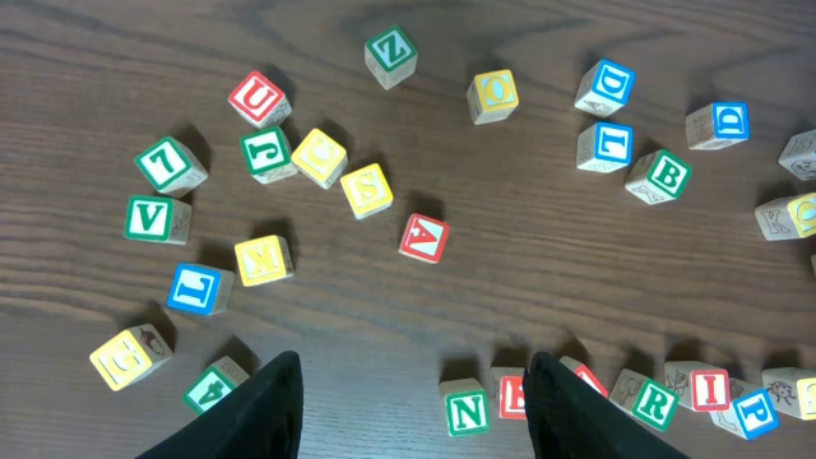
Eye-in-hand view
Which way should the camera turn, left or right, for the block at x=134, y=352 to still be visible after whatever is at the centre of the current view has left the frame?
left

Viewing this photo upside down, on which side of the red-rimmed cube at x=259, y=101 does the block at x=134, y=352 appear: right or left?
right

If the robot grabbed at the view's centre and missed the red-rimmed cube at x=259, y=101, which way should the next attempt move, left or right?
left

